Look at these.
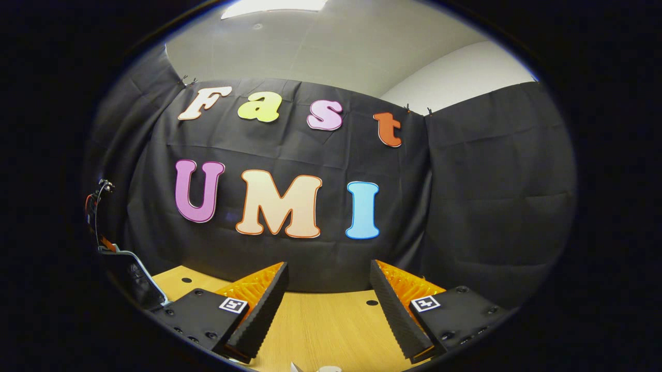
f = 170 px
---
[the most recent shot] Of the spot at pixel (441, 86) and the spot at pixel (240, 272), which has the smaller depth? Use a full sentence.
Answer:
Looking at the spot at pixel (441, 86) and the spot at pixel (240, 272), the camera sits closer to the spot at pixel (240, 272).
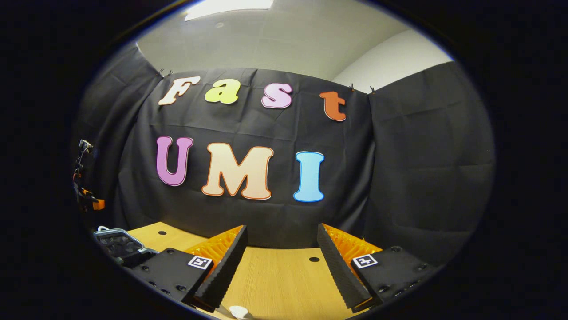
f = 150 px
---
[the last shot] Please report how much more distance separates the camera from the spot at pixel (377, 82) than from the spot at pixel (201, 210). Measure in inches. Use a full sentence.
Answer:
With the spot at pixel (201, 210) set to zero depth, the spot at pixel (377, 82) sits at 18.7 inches.
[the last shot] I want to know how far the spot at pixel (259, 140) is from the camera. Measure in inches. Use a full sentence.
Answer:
From the lens, the spot at pixel (259, 140) is about 29.4 inches away.
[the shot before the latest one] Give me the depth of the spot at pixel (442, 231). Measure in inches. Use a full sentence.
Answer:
The distance between the lens and the spot at pixel (442, 231) is 30.8 inches.
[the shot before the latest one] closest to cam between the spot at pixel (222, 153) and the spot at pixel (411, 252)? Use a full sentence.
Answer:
Comparing the spot at pixel (222, 153) with the spot at pixel (411, 252), the nearer to the camera is the spot at pixel (222, 153).
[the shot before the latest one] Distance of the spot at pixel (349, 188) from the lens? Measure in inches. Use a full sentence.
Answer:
The range from the camera to the spot at pixel (349, 188) is 30.3 inches.
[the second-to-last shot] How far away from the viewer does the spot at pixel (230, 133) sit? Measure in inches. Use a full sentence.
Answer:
The camera depth at the spot at pixel (230, 133) is 25.8 inches.
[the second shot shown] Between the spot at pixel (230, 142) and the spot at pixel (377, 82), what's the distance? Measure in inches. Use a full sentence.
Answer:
The straight-line distance between the spot at pixel (230, 142) and the spot at pixel (377, 82) is 67.7 inches.
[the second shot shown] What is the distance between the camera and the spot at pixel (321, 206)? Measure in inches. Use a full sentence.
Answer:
In camera coordinates, the spot at pixel (321, 206) has a depth of 29.0 inches.
